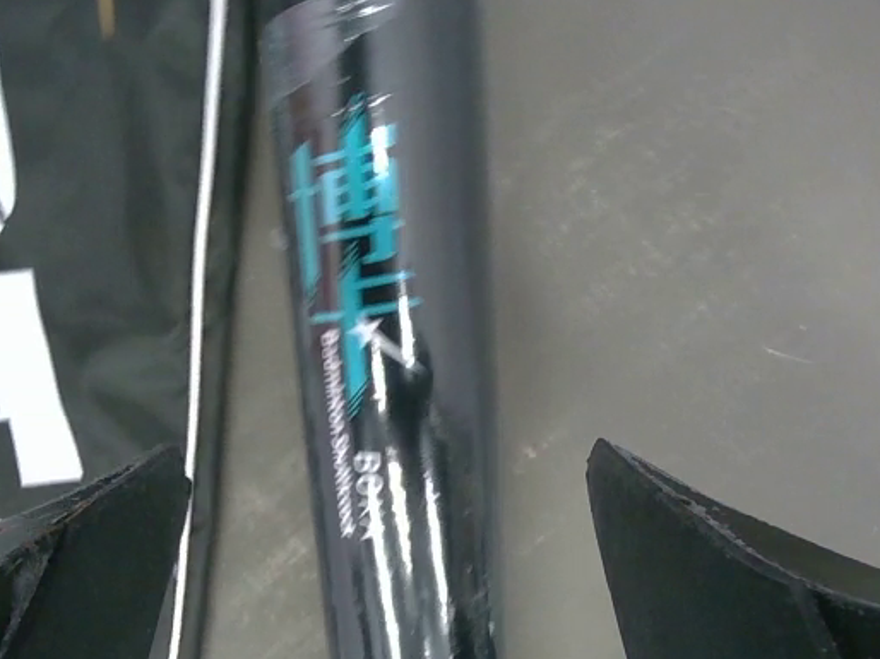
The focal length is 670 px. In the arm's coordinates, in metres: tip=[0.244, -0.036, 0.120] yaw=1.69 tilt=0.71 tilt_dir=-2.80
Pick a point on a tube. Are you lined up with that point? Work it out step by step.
Tube: pixel (368, 43)
Where the gripper would land, going straight down: (421, 408)
Error right in the picture ≈ -0.014 m
Error up in the picture ≈ 0.098 m
Picture right, in the arm's axes = (cos(yaw), sin(yaw)) = (cos(1.69), sin(1.69)) = (-0.119, 0.993)
Picture up, in the arm's axes = (-sin(yaw), cos(yaw)) = (-0.993, -0.119)
Move = error right * picture right + error up * picture up = -0.014 * (-0.119, 0.993) + 0.098 * (-0.993, -0.119) = (-0.096, -0.026) m
Goal = tip + move = (0.244, -0.036) + (-0.096, -0.026) = (0.148, -0.062) m
Length of the move = sqrt((-0.096)^2 + (-0.026)^2) = 0.099 m
Lined up (within 0.02 m)? 0.099 >= 0.02, so no
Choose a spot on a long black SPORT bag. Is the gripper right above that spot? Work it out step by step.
Long black SPORT bag: pixel (53, 96)
Where the gripper would land, going straight down: (421, 408)
Error right in the picture ≈ -0.139 m
Error up in the picture ≈ 0.097 m
Picture right, in the arm's axes = (cos(yaw), sin(yaw)) = (cos(1.69), sin(1.69)) = (-0.119, 0.993)
Picture up, in the arm's axes = (-sin(yaw), cos(yaw)) = (-0.993, -0.119)
Move = error right * picture right + error up * picture up = -0.139 * (-0.119, 0.993) + 0.097 * (-0.993, -0.119) = (-0.080, -0.150) m
Goal = tip + move = (0.244, -0.036) + (-0.080, -0.150) = (0.164, -0.186) m
Length of the move = sqrt((-0.080)^2 + (-0.150)^2) = 0.170 m
Lined up (within 0.02 m)? 0.170 >= 0.02, so no
